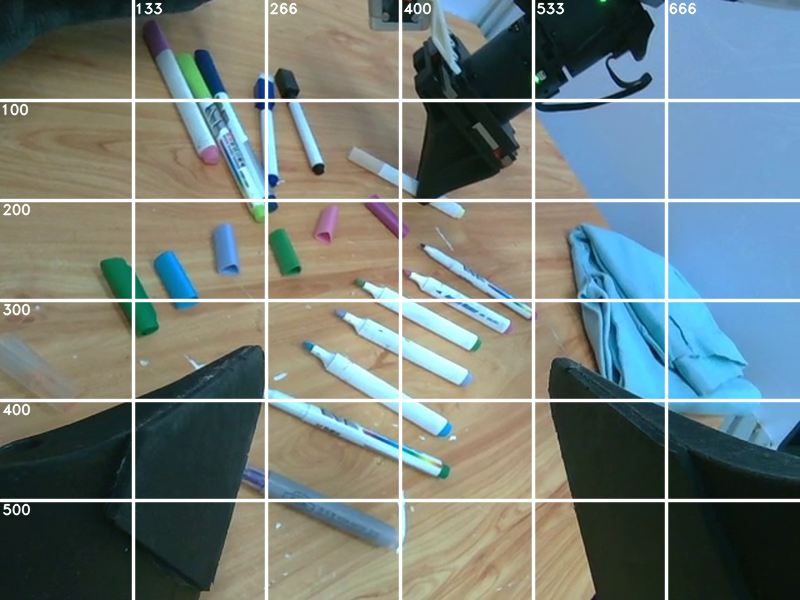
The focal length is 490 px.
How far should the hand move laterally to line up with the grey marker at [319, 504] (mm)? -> 43 left
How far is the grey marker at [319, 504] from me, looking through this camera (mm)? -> 243
